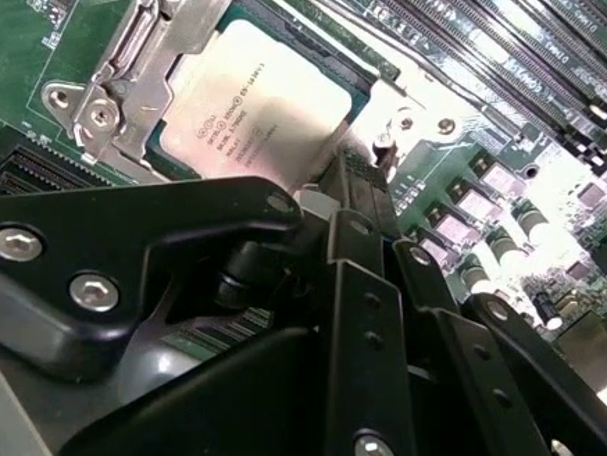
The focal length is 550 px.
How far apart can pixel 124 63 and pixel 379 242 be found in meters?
0.08

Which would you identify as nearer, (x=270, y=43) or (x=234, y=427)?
(x=234, y=427)

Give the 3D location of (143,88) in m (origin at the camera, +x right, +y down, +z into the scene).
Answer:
(-0.042, -0.037, 0.144)

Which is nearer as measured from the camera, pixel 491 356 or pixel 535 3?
pixel 491 356

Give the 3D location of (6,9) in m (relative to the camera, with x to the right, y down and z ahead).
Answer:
(-0.076, -0.056, 0.139)

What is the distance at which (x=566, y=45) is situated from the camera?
0.14 metres

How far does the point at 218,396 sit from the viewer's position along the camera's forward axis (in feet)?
0.23

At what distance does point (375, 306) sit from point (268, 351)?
0.02 m

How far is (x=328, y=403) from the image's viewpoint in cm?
6.9

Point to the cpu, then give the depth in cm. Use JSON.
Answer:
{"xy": [259, 120], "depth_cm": 14.7}

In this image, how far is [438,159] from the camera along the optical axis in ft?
0.53

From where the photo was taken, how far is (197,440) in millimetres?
65

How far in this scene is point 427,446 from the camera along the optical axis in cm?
7.9

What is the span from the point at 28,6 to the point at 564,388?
152 millimetres

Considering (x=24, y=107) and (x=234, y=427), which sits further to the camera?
(x=24, y=107)

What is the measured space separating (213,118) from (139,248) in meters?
0.07

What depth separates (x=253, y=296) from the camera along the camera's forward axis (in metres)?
0.11

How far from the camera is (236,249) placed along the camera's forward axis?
0.351 feet
